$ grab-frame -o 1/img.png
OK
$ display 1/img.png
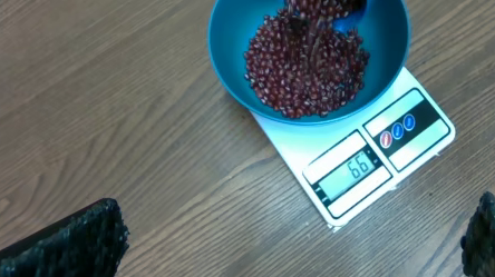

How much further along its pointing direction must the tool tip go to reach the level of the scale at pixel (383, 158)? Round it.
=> 21cm
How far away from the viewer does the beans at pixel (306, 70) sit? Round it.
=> 34cm
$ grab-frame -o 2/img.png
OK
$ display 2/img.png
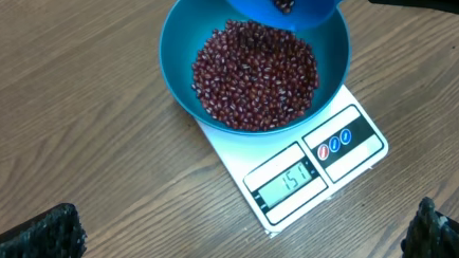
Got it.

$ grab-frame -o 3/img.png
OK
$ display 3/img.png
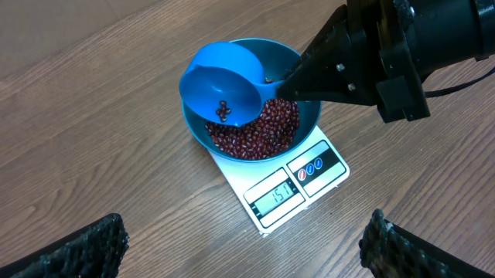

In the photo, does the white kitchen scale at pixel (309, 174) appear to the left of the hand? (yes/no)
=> no
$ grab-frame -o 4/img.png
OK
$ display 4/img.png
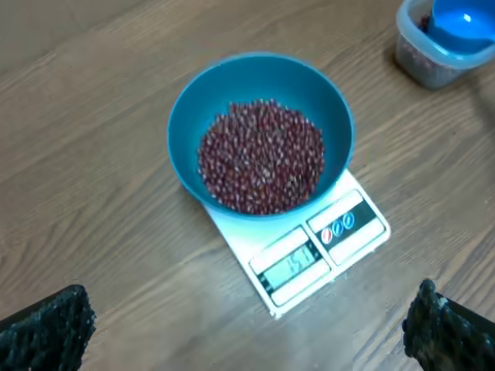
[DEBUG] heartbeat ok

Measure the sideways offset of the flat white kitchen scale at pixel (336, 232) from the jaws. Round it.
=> right 9cm
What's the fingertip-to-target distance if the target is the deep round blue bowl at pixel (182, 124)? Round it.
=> 26cm
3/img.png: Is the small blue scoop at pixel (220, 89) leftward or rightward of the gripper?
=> left
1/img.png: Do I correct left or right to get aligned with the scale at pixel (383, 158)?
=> right
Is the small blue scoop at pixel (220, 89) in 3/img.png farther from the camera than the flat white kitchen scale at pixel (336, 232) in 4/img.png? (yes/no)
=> no
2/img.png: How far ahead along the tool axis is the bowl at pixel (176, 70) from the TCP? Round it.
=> 23cm
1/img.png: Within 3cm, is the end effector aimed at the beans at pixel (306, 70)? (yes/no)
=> no
